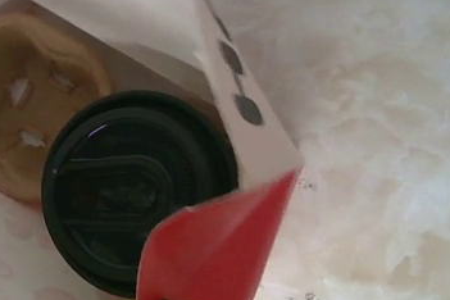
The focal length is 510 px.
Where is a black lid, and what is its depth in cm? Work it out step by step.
Pixel: (139, 157)
Edge pixels: (61, 251), (194, 109)
Size in the image = sqrt((194 - 61)^2 + (251 - 109)^2) = 195 px
Physical size: about 8.1 cm
Distance = focal length * physical size / size in the image = 510 * 8.1 / 195 = 21.2 cm
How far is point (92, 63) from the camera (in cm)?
30.3
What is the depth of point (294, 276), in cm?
31.1
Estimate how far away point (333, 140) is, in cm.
30.6
